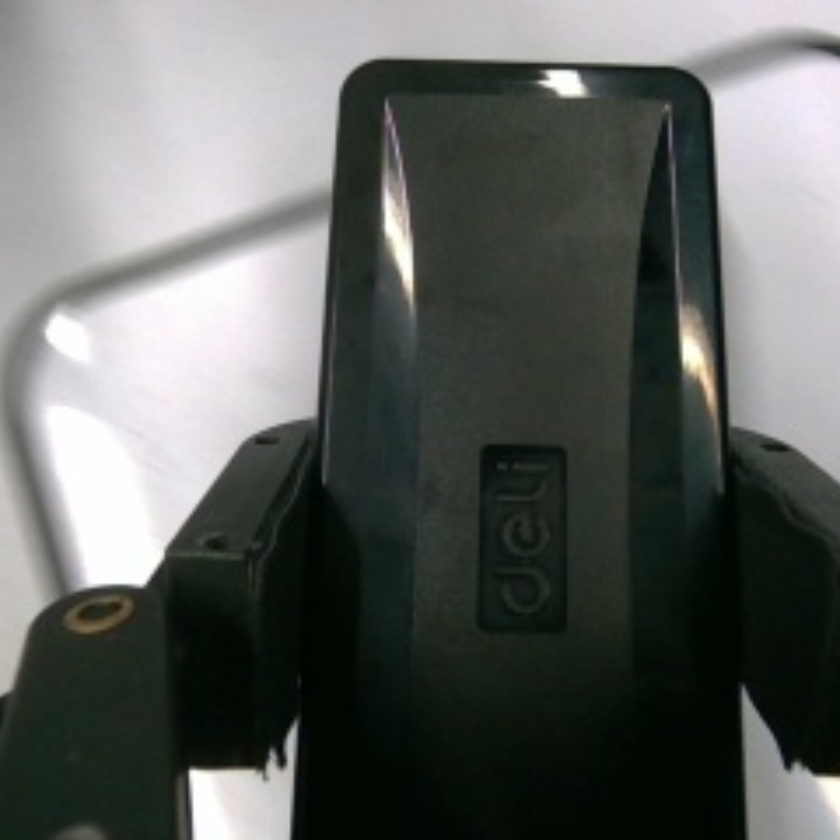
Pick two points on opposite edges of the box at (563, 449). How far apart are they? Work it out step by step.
True size ≈ 4.3 cm
Opposite edges: (323, 449), (726, 449)
Size in the image = 726 − 323 = 403 px
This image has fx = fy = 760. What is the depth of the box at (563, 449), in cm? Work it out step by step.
Depth = focal length × true size ÷ size in the image = 760 × 4.3 ÷ 403 = 8.1 cm
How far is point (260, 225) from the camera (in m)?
0.125
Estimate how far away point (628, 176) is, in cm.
8.5
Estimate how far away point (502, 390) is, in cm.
8.1
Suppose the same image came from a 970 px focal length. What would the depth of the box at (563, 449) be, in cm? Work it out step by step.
Depth = focal length × true size ÷ size in the image = 970 × 4.3 ÷ 403 = 10.3 cm
